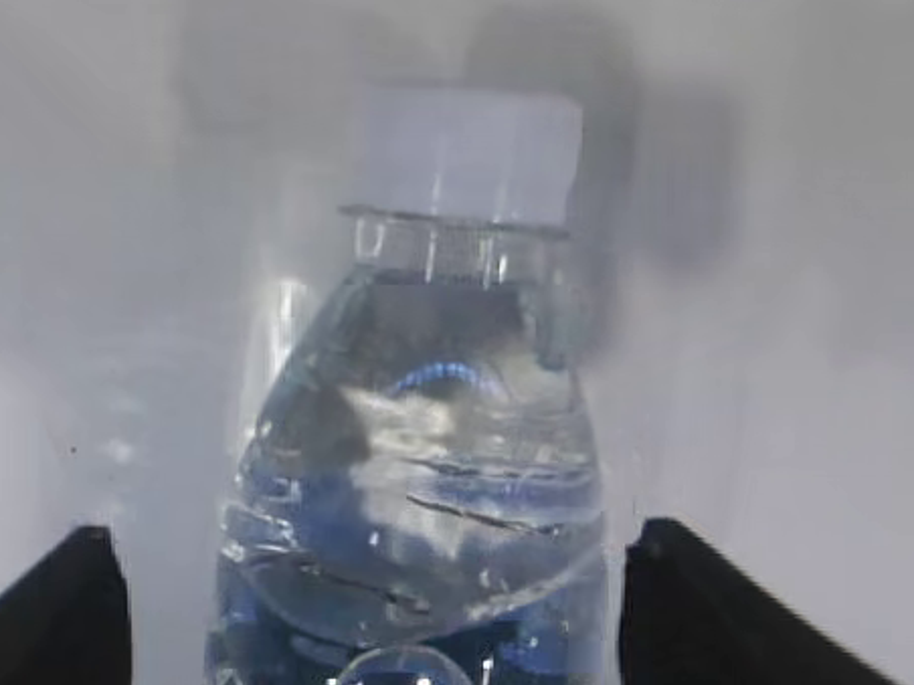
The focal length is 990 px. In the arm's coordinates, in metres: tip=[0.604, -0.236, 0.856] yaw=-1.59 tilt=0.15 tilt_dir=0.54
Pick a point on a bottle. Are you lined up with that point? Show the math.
Bottle: pixel (407, 635)
Going straight down, the gripper lands at: (371, 530)
Error right in the image ≈ 0.005 m
Error up in the image ≈ -0.012 m
Image right, in the arm's axes = (cos(yaw), sin(yaw)) = (cos(-1.59), sin(-1.59)) = (-0.019, -1.000)
Image up, in the arm's axes = (-sin(yaw), cos(yaw)) = (1.000, -0.019)
Move = error right × image right + error up × image up = 0.005 × (-0.019, -1.000) + (-0.012) × (1.000, -0.019) = (-0.012, -0.005) m
New position = tip + move = (0.604, -0.236) + (-0.012, -0.005) = (0.592, -0.241) m
Distance to move = √((-0.012)² + (-0.005)²) = 0.013 m
Lined up (within 0.02 m)? 0.013 < 0.02, so yes
